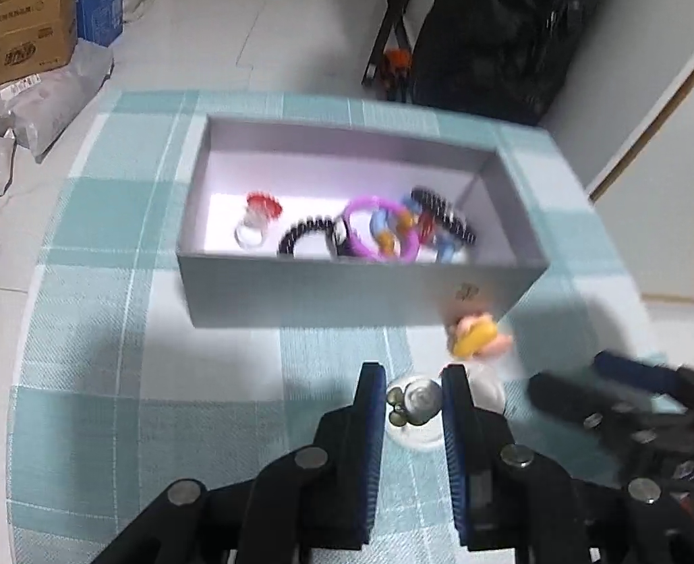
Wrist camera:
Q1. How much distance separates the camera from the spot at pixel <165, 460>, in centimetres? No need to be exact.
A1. Its depth is about 17 centimetres.

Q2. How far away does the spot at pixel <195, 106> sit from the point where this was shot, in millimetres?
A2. About 306 millimetres.

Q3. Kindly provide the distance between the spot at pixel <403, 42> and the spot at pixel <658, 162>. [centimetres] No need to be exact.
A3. That's roughly 106 centimetres.

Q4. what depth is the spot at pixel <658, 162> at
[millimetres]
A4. About 403 millimetres.

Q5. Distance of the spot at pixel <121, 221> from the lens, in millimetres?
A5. 233 millimetres or so.

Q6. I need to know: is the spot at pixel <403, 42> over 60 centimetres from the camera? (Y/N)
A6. Y

